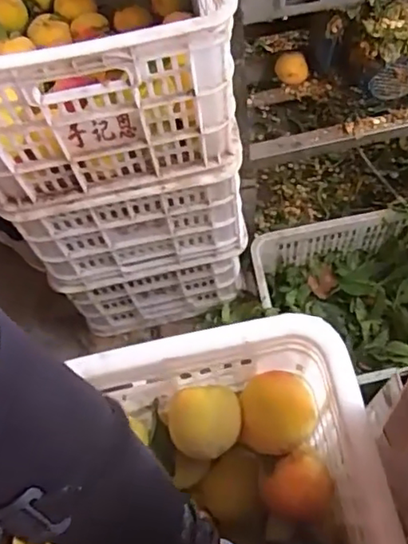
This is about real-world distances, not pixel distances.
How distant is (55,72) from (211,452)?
391 mm

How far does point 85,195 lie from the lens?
2.625 feet

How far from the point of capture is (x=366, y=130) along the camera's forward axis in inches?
44.28

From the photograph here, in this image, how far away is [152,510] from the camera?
38.3 centimetres

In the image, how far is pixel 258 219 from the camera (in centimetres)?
158.8

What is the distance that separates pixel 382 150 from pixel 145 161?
3.431 ft

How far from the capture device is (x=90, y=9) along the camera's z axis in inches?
33.53

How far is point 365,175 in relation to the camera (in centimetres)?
156.3

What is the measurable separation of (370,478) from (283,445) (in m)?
0.10

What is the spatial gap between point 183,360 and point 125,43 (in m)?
0.33

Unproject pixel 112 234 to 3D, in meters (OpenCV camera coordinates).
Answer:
(-0.138, -0.066, 0.910)

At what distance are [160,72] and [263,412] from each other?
1.222ft

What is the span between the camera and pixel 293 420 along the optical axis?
1.581 ft

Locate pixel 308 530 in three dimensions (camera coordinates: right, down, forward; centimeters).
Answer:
(8.7, 20.2, 48.3)

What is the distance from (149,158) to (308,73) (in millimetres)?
575

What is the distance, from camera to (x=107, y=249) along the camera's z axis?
3.115 ft

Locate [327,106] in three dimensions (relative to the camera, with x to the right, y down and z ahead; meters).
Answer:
(0.391, -0.526, 1.703)

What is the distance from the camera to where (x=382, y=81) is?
1.08 meters
